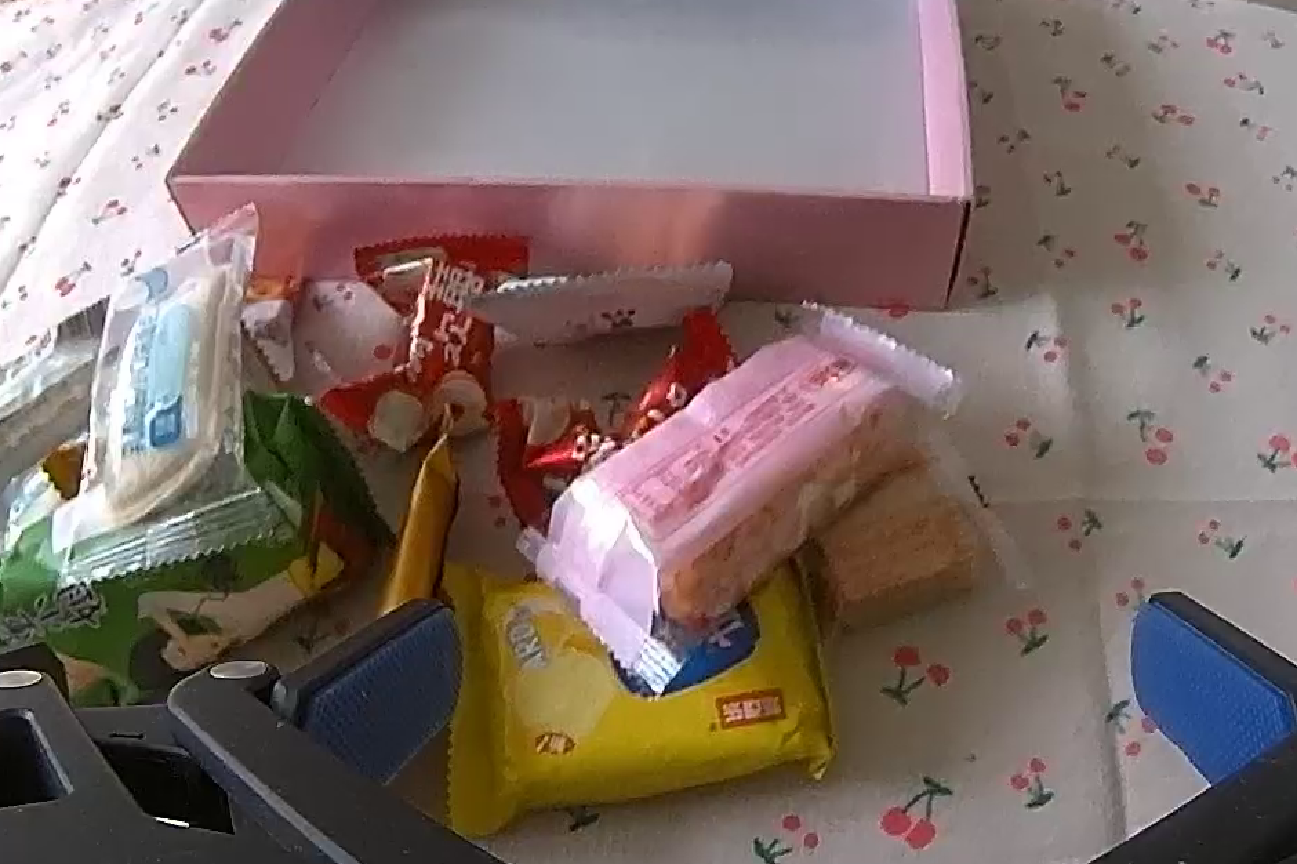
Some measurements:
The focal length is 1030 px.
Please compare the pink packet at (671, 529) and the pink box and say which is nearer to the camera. pink packet
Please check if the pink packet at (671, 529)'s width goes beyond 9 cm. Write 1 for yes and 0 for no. 0
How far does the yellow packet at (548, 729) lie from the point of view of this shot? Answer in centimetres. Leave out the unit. 21.2
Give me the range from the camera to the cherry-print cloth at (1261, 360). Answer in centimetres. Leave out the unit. 30.3
